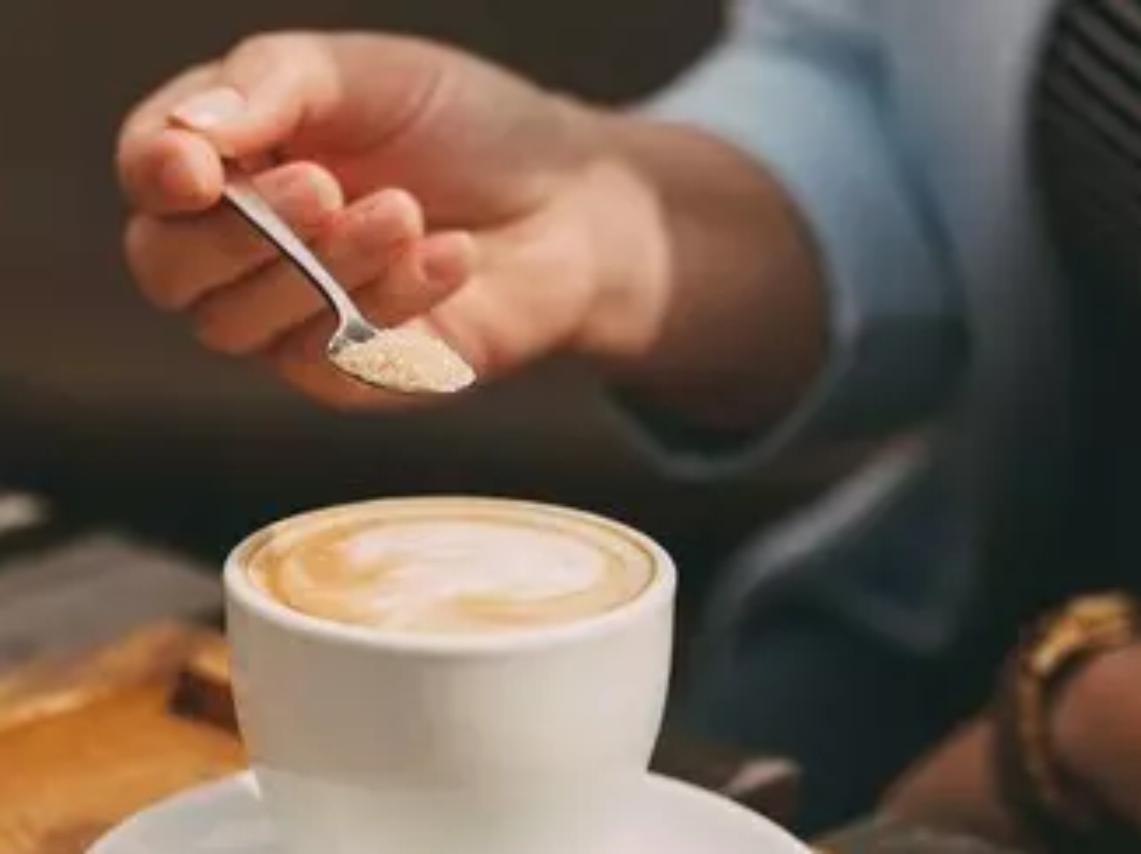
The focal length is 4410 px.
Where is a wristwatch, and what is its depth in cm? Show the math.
Location: (1034, 726)
Edges: (1051, 848), (1076, 600)
Size in pixels = √((1076 - 1051)² + (848 - 600)²) = 249 px
True size ≈ 6.0 cm
Depth = focal length · true size / size in pixels = 4410 · 6.0 / 249 = 106.3 cm
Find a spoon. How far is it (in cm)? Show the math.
Location: (351, 327)
Edges: (229, 190), (442, 393)
Size in pixels = √((442 - 229)² + (393 - 190)²) = 294 px
True size ≈ 6.2 cm
Depth = focal length · true size / size in pixels = 4410 · 6.2 / 294 = 93.0 cm
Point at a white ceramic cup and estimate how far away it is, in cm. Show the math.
Location: (449, 775)
Edges: (264, 792), (649, 754)
Size in pixels = √((649 - 264)² + (792 - 754)²) = 387 px
True size ≈ 7.4 cm
Depth = focal length · true size / size in pixels = 4410 · 7.4 / 387 = 84.3 cm
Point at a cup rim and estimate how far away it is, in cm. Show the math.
Location: (449, 642)
Edges: (229, 593), (673, 589)
Size in pixels = √((673 - 229)² + (593 - 589)²) = 444 px
True size ≈ 8.6 cm
Depth = focal length · true size / size in pixels = 4410 · 8.6 / 444 = 85.4 cm
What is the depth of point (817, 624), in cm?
130.9
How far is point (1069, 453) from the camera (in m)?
1.234
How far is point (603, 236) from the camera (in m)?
1.137
